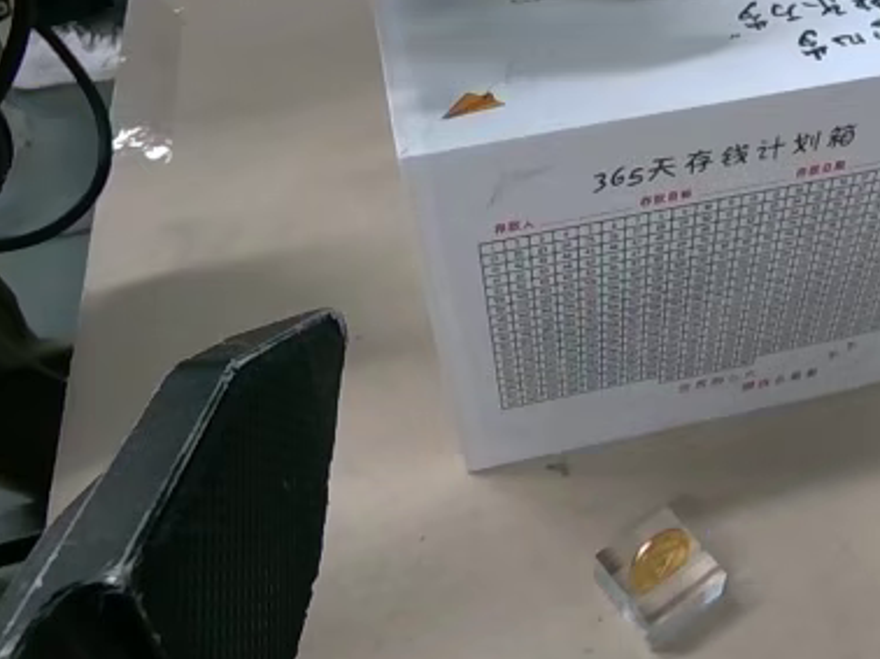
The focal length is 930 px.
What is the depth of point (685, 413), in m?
0.31
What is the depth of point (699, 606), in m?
0.27
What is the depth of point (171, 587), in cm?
6.3
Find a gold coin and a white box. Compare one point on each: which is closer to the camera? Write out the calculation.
Gold coin: pixel (662, 557), depth: about 27.7 cm
White box: pixel (692, 164), depth: about 24.0 cm
Comparison: 24.0 < 27.7
Answer: white box
